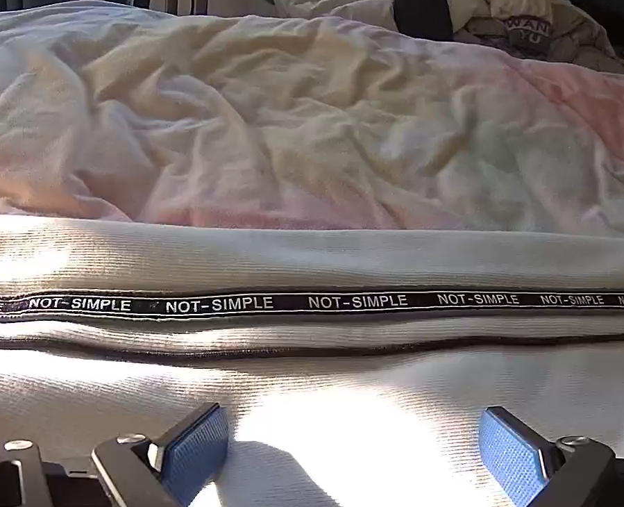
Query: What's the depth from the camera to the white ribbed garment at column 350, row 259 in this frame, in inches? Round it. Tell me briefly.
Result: 9 inches from the camera.
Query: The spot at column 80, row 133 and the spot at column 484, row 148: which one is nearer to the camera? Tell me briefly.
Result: The spot at column 80, row 133, I think.
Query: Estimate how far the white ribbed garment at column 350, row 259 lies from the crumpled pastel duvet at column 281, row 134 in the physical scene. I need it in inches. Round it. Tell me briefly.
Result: Around 6 inches, point to point.
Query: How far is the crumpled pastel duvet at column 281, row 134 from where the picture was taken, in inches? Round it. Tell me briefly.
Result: Looks like 14 inches.
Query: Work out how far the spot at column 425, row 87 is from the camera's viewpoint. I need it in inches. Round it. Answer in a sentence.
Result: The spot at column 425, row 87 sits about 18 inches away.
